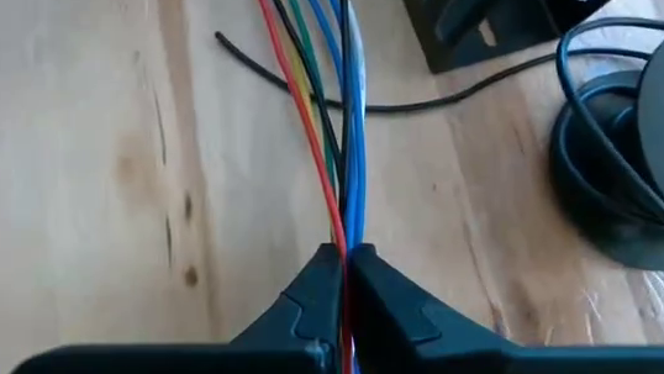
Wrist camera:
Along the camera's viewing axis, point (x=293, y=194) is 12.6 cm out.
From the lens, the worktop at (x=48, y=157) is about 11.9 cm away.
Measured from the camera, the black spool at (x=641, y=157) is 10.2 cm away.
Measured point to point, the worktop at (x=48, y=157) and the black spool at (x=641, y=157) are 16.5 cm apart.
